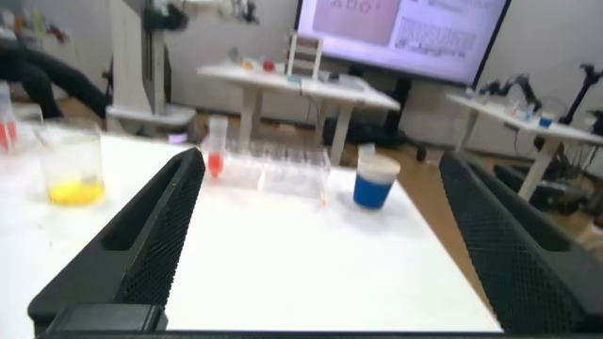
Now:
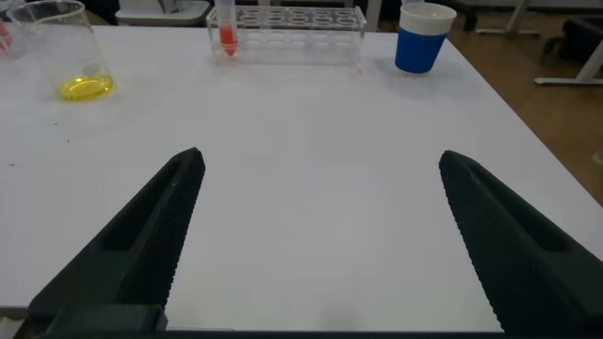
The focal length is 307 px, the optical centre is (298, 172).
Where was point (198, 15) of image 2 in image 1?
[184, 122]
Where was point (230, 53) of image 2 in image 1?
[215, 175]
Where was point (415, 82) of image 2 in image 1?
[369, 217]
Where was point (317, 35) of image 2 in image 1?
[290, 168]
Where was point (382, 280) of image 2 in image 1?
out of view
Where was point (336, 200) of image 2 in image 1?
[295, 326]
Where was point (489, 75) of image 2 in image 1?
[438, 202]
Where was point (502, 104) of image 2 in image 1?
[438, 243]
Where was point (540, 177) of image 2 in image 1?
[467, 315]
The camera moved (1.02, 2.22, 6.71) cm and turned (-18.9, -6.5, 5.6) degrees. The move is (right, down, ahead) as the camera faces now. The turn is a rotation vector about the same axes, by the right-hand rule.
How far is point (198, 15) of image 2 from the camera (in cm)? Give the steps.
Same point in image 1: (184, 122)
Lens distortion: small
With the camera's turn undone = (184, 122) rotated by (18.9, 6.5, -5.6) degrees = (203, 23)
Disparity in y = 23 - 15 = 8 px, too small to triangulate
Depth ~ 201.3 cm
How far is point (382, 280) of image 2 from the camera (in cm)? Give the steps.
Same point in image 1: out of view, so can't triangulate
Depth ~ 24.0 cm
